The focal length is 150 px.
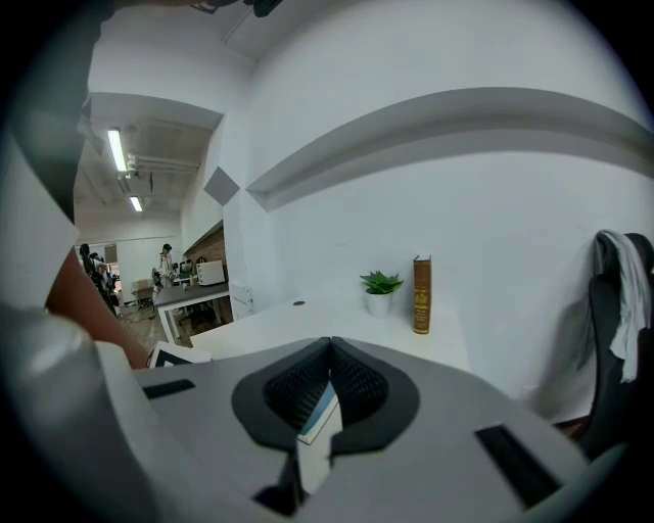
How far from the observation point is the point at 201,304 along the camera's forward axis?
95.86 inches

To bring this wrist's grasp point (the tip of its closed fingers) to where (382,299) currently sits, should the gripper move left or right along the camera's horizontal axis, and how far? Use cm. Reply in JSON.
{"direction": "right", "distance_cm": 19.2}

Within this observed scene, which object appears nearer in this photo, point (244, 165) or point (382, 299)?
point (382, 299)

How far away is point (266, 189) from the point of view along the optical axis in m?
0.94

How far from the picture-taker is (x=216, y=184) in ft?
2.84

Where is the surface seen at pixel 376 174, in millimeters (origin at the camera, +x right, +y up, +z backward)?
(187, 352, -555)

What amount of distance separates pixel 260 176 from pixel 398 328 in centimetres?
97.7

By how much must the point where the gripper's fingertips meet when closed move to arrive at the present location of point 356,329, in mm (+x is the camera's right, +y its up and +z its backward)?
(95, -173, -382)

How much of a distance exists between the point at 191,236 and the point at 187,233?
628mm

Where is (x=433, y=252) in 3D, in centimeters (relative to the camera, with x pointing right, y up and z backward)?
(36.3, 3.2, -47.9)

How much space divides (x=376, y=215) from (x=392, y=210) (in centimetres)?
6.7

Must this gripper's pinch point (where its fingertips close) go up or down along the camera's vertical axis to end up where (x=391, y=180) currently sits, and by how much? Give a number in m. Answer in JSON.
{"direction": "up", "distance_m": 0.366}

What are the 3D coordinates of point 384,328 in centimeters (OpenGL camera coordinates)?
(18.0, -21.7, -46.7)

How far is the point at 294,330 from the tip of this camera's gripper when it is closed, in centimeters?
46.6

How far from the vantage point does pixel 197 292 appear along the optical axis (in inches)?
47.23

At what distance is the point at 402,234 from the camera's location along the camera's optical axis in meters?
0.54

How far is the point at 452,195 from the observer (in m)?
0.41

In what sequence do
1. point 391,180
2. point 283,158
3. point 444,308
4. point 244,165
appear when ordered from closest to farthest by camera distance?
point 444,308 < point 391,180 < point 283,158 < point 244,165

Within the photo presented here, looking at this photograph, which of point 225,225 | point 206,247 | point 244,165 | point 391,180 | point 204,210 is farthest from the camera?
point 206,247

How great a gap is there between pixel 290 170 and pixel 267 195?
33.7 cm

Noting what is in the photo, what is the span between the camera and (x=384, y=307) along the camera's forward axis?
1.726ft

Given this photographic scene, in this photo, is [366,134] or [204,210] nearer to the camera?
[366,134]

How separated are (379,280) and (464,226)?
355 mm

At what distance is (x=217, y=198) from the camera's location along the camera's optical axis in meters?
1.01

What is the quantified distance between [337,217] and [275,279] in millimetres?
626

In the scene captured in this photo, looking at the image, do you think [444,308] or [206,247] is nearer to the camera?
[444,308]

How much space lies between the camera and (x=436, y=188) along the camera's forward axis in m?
0.44
